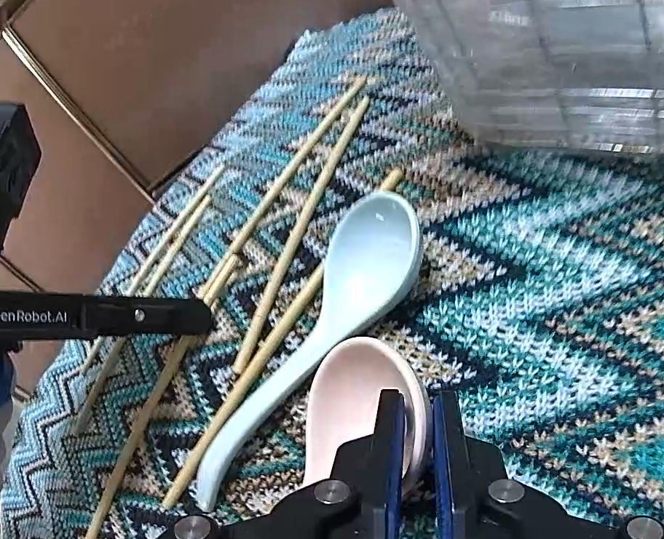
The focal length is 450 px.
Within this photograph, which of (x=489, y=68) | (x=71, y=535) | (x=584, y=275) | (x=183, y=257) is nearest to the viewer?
(x=584, y=275)

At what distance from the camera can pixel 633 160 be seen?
0.151 meters

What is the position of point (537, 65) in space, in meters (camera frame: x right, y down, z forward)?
(0.073, -0.077, 0.141)

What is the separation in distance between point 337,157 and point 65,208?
0.457 m

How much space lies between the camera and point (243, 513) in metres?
0.152

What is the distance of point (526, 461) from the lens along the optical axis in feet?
0.367

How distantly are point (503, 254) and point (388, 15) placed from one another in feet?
1.089

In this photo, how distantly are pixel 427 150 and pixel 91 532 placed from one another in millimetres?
277

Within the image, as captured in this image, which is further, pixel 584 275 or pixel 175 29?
pixel 175 29

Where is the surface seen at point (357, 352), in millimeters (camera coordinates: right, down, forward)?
(8, 25, 136)

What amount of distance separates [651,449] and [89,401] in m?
0.302

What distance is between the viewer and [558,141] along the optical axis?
16.6cm

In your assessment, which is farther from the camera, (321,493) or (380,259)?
(380,259)

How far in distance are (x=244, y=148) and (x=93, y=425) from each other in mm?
236

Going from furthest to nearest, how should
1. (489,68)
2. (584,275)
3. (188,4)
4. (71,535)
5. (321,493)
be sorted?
1. (188,4)
2. (71,535)
3. (489,68)
4. (584,275)
5. (321,493)

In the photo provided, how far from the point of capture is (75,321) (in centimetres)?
15.8

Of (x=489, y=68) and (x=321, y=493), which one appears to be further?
(x=489, y=68)

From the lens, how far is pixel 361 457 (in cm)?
8.9

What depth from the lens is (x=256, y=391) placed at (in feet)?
0.558

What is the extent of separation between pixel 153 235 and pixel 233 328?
17.3 centimetres

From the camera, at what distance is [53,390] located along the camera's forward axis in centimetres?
30.8

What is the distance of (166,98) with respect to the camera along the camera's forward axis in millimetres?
480

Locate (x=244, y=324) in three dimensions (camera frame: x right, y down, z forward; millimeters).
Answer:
(-43, 26, 217)
